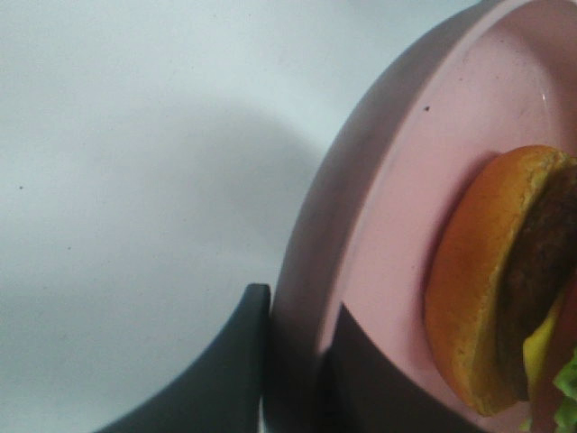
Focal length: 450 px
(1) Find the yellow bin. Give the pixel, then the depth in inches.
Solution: I can't spot any yellow bin.
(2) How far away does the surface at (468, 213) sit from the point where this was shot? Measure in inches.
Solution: 6.0 inches.
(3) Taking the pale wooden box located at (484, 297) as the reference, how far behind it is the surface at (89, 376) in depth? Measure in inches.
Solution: I can't tell, because I don't see any pale wooden box.
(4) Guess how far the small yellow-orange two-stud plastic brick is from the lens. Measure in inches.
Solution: I can't tell, because I don't see any small yellow-orange two-stud plastic brick.
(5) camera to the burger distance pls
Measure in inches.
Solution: 5.6 inches.
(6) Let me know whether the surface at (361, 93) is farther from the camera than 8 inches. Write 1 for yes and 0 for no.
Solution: 1
